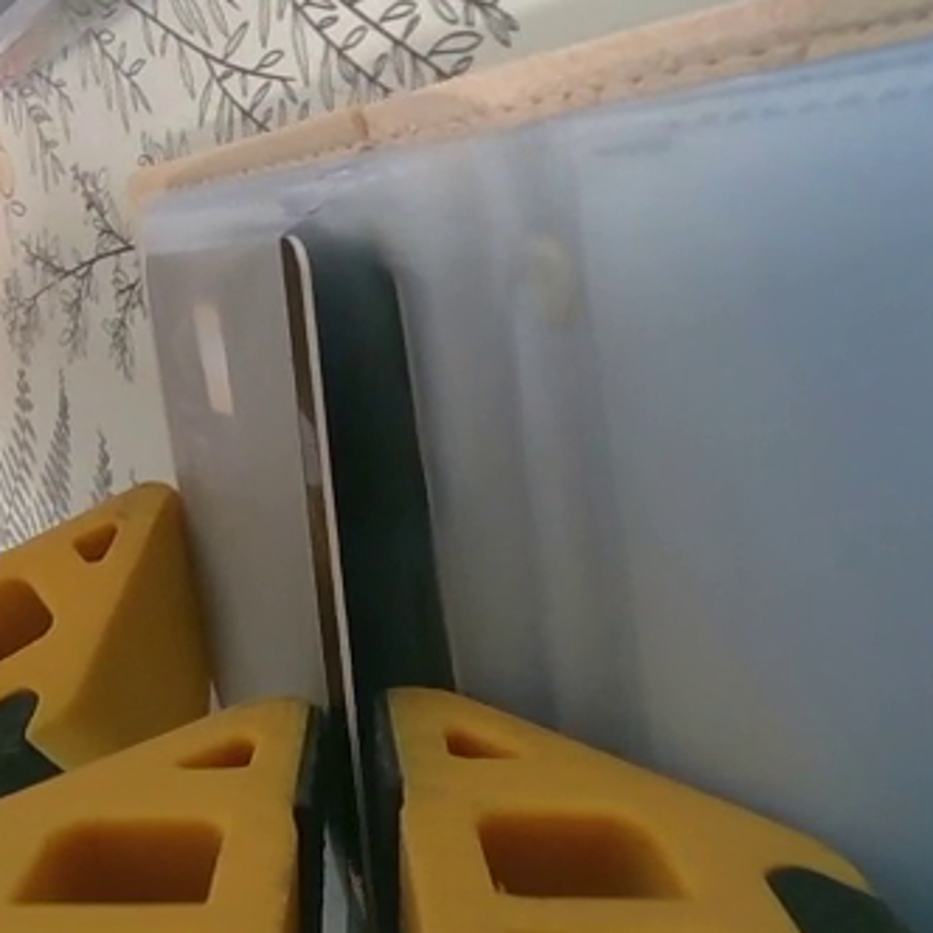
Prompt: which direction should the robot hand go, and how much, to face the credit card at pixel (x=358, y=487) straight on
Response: Right: 0.1 centimeters / up: 1.6 centimeters

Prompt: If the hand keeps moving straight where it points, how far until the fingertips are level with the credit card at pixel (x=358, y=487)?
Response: ~1.5 centimeters

